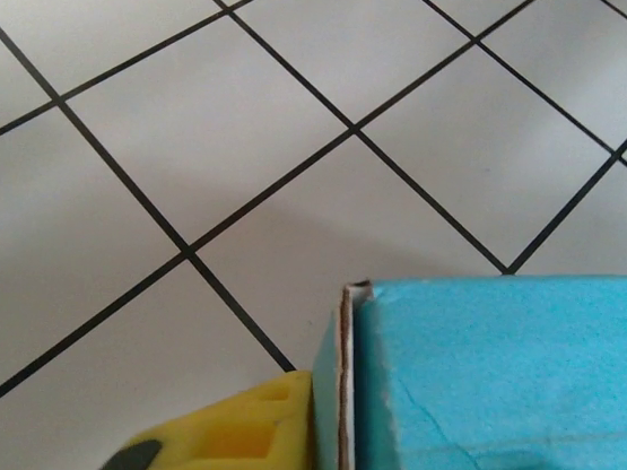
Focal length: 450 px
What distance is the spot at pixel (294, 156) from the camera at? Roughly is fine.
It's about 213 millimetres away.

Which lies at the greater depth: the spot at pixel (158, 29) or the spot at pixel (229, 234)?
The spot at pixel (158, 29) is further away.

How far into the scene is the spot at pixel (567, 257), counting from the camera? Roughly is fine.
It's 205 millimetres away.

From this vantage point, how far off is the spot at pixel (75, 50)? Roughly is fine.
Maybe 224 millimetres.

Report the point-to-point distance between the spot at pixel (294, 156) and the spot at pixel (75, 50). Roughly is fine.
Straight line: 124 millimetres.

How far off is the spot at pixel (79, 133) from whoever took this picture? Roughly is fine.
Roughly 207 millimetres.

